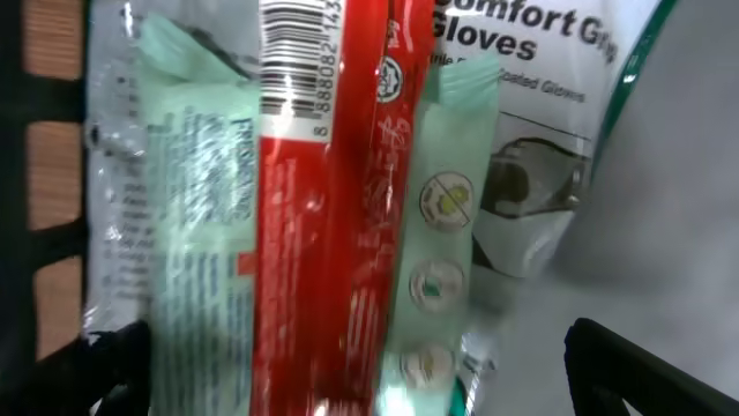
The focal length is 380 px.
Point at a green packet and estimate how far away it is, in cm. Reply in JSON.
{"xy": [199, 98], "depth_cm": 7.5}
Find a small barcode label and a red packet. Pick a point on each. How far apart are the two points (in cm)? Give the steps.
Small barcode label: pixel (301, 22), depth ≈ 6.1 cm
Red packet: pixel (337, 126), depth ≈ 6.4 cm
Offset in the image plane ≈ 1.7 cm
Depth offset = 6.4 - 6.1 = 0.3 cm
Distance = √(offset in the image plane² + depth offset²) = √(1.7² + 0.3²) = 1.7 cm
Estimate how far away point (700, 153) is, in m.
0.102
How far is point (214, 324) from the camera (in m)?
0.078
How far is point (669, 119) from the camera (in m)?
0.099
